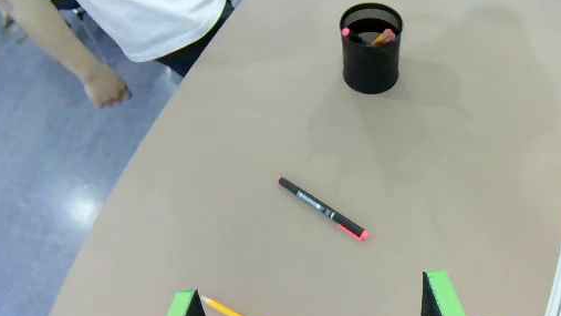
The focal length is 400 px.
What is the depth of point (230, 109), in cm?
58.2
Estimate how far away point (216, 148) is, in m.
0.556
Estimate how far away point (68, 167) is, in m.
1.765
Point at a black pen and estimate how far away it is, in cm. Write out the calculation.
Position in the image: (353, 228)
Endpoints: (278, 179), (366, 238)
Size in the image = √((366 − 278)² + (238 − 179)²) = 106 px
Actual size ≈ 13.4 cm
Depth = focal length × actual size / size in the image = 400 × 13.4 / 106 = 50.6 cm
